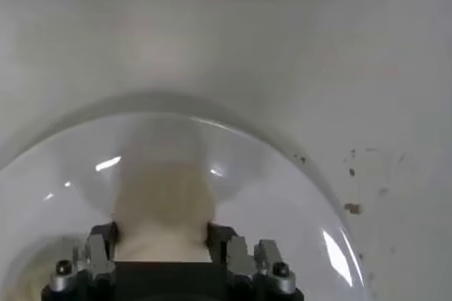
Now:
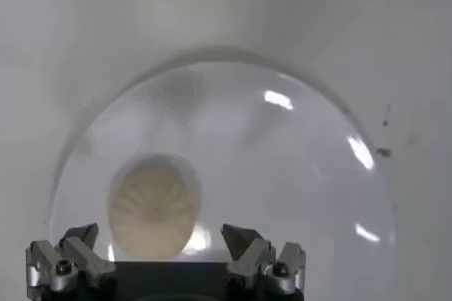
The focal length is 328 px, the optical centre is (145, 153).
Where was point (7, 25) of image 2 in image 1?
out of view
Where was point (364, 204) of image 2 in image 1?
[333, 280]
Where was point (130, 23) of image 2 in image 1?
[28, 63]
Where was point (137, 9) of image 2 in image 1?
[37, 45]
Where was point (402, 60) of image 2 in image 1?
[364, 96]
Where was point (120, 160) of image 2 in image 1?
[16, 245]
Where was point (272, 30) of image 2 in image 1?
[208, 66]
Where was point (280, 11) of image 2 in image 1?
[217, 42]
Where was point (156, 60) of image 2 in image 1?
[63, 109]
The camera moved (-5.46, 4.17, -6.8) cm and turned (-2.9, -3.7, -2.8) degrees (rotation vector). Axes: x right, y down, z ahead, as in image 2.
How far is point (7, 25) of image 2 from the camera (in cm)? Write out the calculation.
Same point in image 1: out of view, so can't triangulate
Estimated depth ≈ 31.7 cm
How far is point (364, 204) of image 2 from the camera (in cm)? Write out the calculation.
Same point in image 1: (333, 280)
Lens distortion: small
With the camera's turn undone = (333, 280) rotated by (2.9, 3.7, 2.8) degrees = (352, 275)
Parallax in y = 275 − 204 = 71 px
Pixels from centre = 275 − 153 = 122 px
Depth = (focal length × move down − pixels from centre × move ahead) ÷ parallax = (328 × 4.17 − 122 × (-6.8)) ÷ 71 = (1367.76 − (-829.6)) ÷ 71 = 2197.36 ÷ 71 = 30.9 cm
